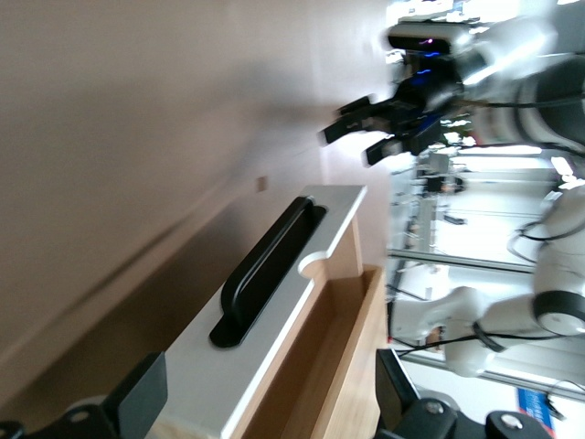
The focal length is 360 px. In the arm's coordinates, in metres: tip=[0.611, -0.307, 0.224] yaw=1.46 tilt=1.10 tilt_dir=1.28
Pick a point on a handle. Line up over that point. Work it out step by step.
Handle: pixel (260, 274)
Spot straight below the gripper: (13, 276)
Gap right in the image ≈ 0.115 m
Gap up in the image ≈ -0.016 m
Image right, in the arm's axes = (cos(yaw), sin(yaw)) = (cos(1.46), sin(1.46)) = (0.111, 0.994)
Image up, in the arm's axes = (-sin(yaw), cos(yaw)) = (-0.994, 0.111)
Move = gap right · image right + gap up · image up = 0.115 · (0.111, 0.994) + (-0.016) · (-0.994, 0.111) = (0.029, 0.113) m
New position = tip + move = (0.611, -0.307) + (0.029, 0.113) = (0.640, -0.194) m
Distance to move = √(0.029² + 0.113²) = 0.117 m
Already lined up (within 0.02 m)? 0.117 ≥ 0.02, so no
